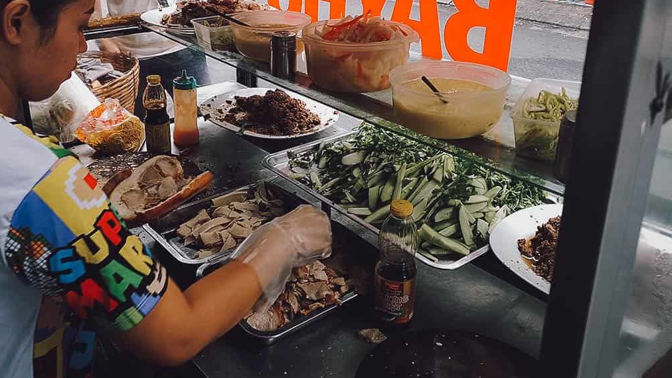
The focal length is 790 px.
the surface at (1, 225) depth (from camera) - 0.679 m
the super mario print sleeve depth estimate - 0.685 m
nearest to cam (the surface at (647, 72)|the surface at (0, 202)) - the surface at (647, 72)
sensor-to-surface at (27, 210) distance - 0.677 m
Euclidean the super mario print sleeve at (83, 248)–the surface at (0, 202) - 0.081 m
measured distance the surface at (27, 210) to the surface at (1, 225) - 0.027 m
